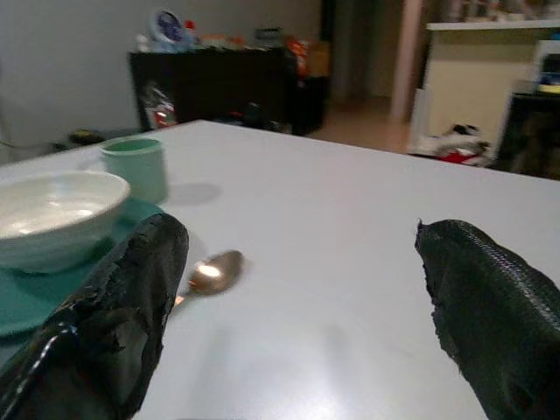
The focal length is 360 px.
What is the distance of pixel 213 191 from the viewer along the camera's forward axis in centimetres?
51.8

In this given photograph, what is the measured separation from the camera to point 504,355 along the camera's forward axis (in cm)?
6.7

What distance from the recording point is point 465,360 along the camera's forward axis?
0.264ft

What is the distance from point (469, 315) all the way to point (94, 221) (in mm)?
290

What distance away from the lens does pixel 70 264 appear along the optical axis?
31.3 cm

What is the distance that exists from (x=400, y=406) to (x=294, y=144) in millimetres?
602

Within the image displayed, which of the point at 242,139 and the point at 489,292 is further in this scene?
the point at 242,139

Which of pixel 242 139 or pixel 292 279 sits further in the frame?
pixel 242 139

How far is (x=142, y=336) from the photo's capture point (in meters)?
0.07

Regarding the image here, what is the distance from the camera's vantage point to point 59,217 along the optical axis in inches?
14.36

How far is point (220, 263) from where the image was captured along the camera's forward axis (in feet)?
1.05

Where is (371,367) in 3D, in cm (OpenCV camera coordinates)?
(6.3, 11.3, 24.6)

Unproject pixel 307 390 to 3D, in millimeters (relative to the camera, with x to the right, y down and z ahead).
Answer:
(18, 122, 233)

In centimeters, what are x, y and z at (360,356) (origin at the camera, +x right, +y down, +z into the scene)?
(5.8, 10.9, 25.5)

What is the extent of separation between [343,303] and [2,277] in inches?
12.04

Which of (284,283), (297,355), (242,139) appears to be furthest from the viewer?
(242,139)

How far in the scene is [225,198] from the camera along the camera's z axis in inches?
19.53

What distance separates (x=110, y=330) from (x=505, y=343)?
7.2cm

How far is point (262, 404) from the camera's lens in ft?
0.74

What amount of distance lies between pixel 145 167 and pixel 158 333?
396 mm

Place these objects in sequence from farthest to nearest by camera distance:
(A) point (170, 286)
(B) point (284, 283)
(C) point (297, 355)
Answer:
(B) point (284, 283), (C) point (297, 355), (A) point (170, 286)

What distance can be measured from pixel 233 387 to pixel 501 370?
20.3 centimetres

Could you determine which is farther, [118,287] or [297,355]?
[297,355]
